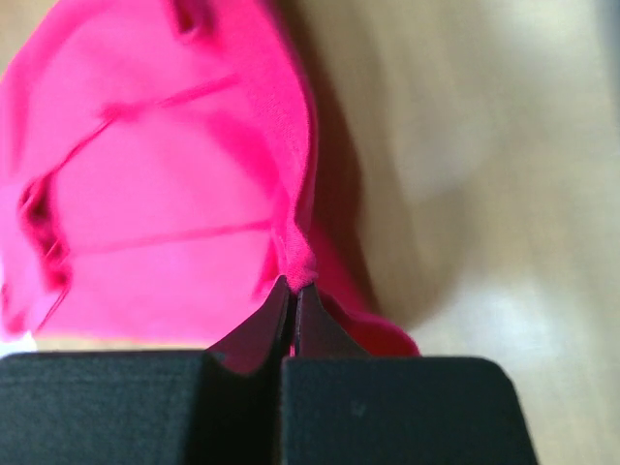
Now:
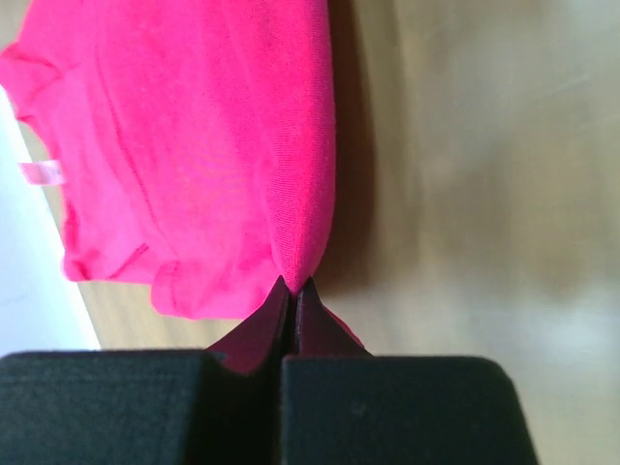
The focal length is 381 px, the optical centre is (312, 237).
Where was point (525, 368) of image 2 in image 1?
hidden
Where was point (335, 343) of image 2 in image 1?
on the gripper
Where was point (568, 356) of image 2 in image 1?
hidden
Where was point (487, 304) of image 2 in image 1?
hidden
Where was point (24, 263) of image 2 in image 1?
out of view
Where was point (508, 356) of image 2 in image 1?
hidden
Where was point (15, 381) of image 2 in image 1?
on the gripper
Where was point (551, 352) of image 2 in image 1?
hidden
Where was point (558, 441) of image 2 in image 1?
hidden
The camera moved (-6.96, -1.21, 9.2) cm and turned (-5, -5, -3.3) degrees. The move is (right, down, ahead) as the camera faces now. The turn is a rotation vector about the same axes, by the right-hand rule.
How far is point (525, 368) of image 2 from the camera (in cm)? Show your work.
In image 1: hidden, so can't triangulate
Depth ≈ 15.0 cm
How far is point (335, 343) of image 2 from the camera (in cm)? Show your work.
In image 1: it moves with the camera, so can't triangulate
Depth ≈ 8.2 cm
